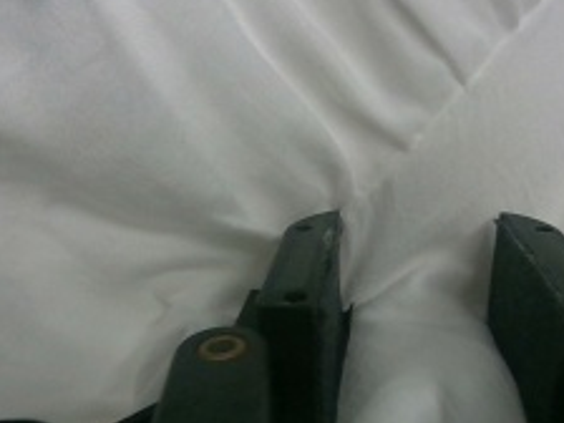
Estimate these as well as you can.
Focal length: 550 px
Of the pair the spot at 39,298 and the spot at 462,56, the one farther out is the spot at 462,56.
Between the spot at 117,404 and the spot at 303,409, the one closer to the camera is the spot at 303,409.
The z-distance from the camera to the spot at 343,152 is 134 mm.
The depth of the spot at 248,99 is 137 mm.
